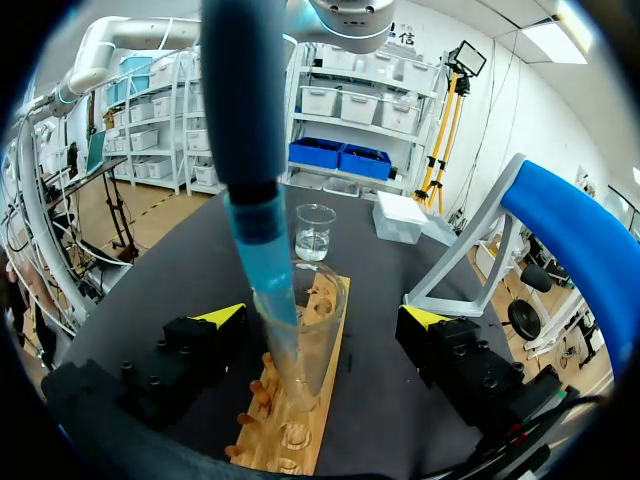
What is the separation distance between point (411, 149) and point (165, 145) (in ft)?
10.548

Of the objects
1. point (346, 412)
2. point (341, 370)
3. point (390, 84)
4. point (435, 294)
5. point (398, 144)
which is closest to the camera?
point (346, 412)

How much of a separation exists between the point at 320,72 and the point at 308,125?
0.753m

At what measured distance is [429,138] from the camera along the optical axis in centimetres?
140.4

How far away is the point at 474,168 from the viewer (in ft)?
6.132

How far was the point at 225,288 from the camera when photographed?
0.286m

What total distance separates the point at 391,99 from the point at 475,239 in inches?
59.14

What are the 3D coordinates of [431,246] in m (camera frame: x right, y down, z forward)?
(0.260, 0.031, 0.465)

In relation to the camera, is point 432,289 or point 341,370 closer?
point 341,370

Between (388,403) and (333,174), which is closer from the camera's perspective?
(388,403)

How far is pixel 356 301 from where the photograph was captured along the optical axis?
30.6 centimetres

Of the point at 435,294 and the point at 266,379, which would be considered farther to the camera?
the point at 435,294

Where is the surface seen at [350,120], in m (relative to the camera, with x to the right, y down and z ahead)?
(0.201, -0.867, 1.444)

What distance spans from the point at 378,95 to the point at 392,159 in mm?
702

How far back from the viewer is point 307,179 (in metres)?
2.060

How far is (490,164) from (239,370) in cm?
283.0

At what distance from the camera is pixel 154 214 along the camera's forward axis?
1677 mm

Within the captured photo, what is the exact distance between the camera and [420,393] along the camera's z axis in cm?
18.2

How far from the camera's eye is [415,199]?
158.8 centimetres

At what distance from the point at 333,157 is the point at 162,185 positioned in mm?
2198

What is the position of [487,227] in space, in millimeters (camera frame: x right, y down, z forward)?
(207, -8, 209)

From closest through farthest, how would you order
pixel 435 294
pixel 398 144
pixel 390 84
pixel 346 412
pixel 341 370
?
1. pixel 346 412
2. pixel 341 370
3. pixel 435 294
4. pixel 390 84
5. pixel 398 144

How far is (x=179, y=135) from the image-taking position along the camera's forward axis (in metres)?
2.082
